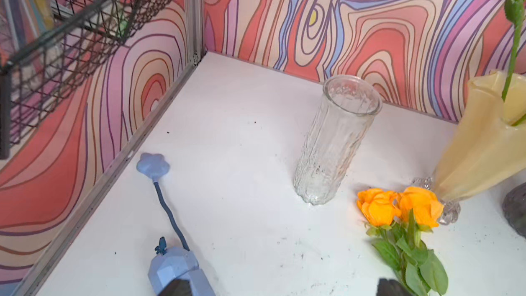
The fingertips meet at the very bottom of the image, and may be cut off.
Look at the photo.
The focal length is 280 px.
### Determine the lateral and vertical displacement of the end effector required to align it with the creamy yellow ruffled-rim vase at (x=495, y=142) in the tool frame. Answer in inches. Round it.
It's 11 inches to the right and 3 inches down in the gripper's frame.

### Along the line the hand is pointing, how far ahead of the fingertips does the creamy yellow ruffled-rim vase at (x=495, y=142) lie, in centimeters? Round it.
Approx. 25 centimeters.

